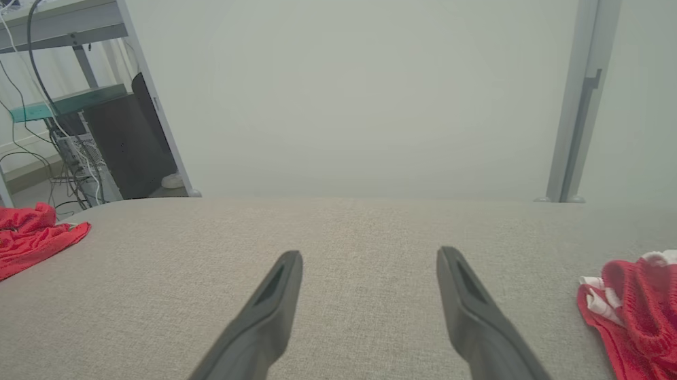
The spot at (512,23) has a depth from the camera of 630mm.
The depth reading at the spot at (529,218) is 407mm.
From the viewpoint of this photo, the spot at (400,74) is 729mm away.
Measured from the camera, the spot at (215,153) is 969mm away.
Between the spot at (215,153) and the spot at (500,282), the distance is 851mm.
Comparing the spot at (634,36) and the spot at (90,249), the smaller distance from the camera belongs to the spot at (90,249).
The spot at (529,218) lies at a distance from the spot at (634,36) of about 447mm.
